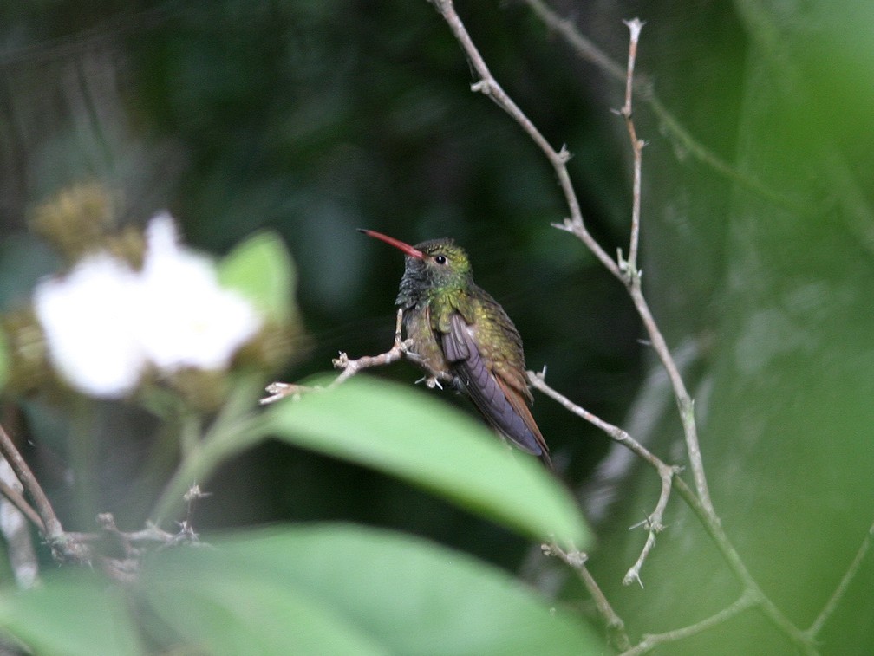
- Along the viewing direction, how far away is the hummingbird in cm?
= 40.4
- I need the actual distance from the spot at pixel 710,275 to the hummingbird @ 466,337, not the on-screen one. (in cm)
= 7.1
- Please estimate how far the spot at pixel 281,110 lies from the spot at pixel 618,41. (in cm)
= 10.1
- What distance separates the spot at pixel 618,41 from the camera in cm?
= 39.4
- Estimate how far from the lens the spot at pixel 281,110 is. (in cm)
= 42.2
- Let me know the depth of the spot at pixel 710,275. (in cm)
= 37.7
